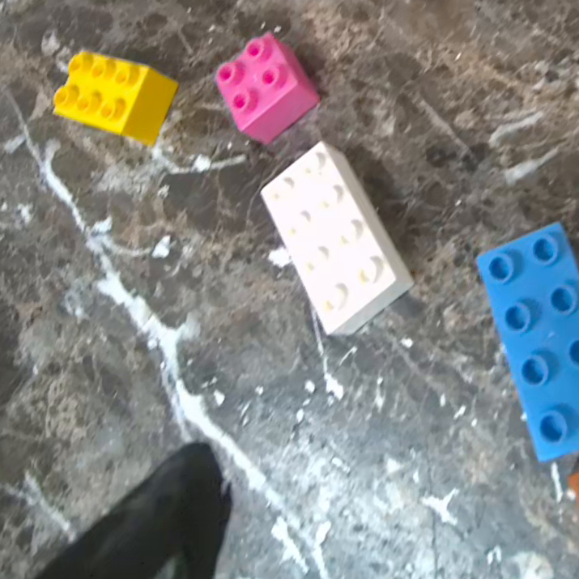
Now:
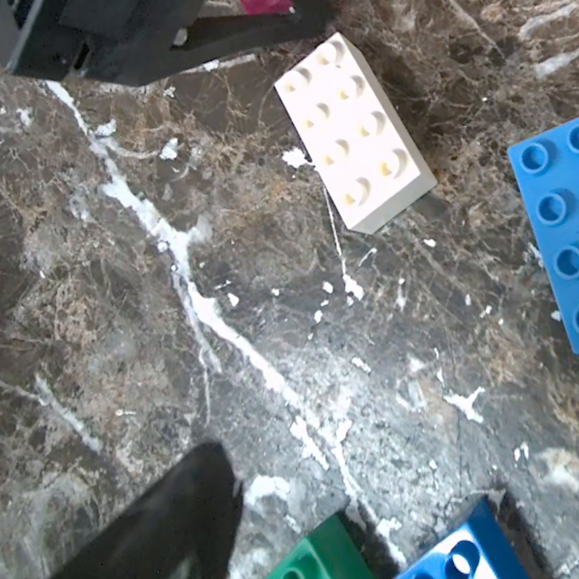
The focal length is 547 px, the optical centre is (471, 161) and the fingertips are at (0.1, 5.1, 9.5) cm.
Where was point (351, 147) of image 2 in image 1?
[331, 254]
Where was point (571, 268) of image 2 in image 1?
[535, 376]
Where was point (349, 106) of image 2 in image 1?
[330, 214]
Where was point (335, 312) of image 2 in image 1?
[316, 412]
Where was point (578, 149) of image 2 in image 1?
[541, 260]
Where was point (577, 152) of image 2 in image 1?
[540, 263]
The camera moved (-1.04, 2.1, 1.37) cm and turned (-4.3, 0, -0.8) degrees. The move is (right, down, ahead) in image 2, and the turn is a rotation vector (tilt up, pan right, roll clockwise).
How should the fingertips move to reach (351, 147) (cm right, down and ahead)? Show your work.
Same point in image 1: (331, 254)
Lens distortion: small, but non-square pixels can throw off triangulation
Depth ≈ 19.5 cm
Right of the camera = (x - centre x) × depth / focal length = (351 - 471) × 19.5 / 547 = -4.3 cm
Down from the camera = (y - centre y) × depth / focal length = (147 - 161) × 19.5 / 547 = -0.5 cm
Offset = (right, down, depth) - fingertips = (-4.3, -0.5, 19.5) - (0.1, 5.1, 9.5) = (-4.4, -5.6, 10.0) cm
Would closing now pinch that exact spot? no
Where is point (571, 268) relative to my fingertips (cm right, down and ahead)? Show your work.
Same point in image 1: (535, 376)
Lens distortion: small, but non-square pixels can throw off triangulation
Depth ≈ 16.5 cm
Right of the camera ≈ 3.0 cm
Down from the camera ≈ 3.0 cm
Offset = (right, down, depth) - fingertips = (3.0, 3.0, 16.5) - (0.1, 5.1, 9.5) = (2.9, -2.1, 7.0) cm
Would closing now pinch that exact spot? no
